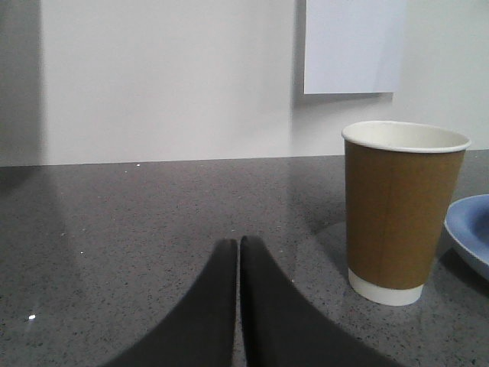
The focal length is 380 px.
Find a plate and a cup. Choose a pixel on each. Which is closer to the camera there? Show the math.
Plate: pixel (470, 229), depth ≈ 39.1 cm
Cup: pixel (403, 210), depth ≈ 26.2 cm
Comparison: 26.2 < 39.1
Closer: cup
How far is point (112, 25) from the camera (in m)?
0.607
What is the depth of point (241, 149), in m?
0.695
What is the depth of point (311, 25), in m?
0.595
